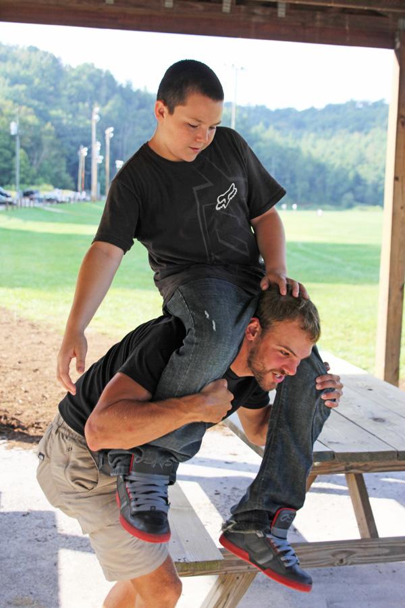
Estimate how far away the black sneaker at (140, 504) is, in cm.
203.1
